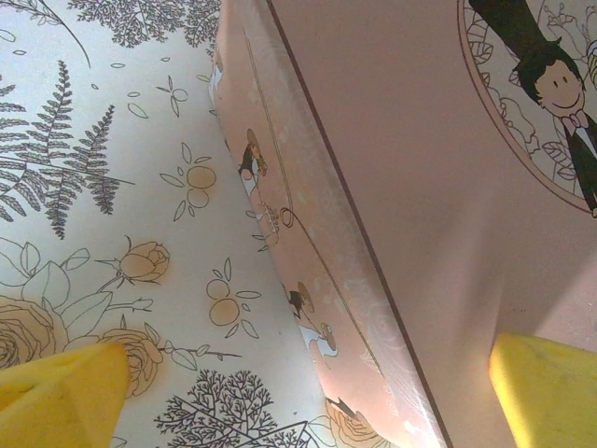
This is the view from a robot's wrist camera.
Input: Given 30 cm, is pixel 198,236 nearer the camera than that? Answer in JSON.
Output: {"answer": true}
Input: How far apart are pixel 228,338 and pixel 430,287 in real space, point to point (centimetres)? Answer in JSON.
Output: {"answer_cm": 9.5}
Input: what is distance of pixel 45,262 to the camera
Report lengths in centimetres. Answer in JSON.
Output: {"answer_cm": 14.0}
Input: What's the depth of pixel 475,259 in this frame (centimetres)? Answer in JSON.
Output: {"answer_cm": 9.9}
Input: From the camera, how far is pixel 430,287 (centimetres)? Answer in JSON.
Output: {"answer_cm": 9.4}
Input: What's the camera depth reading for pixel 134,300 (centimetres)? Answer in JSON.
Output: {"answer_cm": 14.7}
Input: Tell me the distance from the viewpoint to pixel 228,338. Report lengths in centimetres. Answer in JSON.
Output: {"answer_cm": 15.5}
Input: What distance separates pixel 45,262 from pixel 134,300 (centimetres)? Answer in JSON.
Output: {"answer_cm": 3.6}
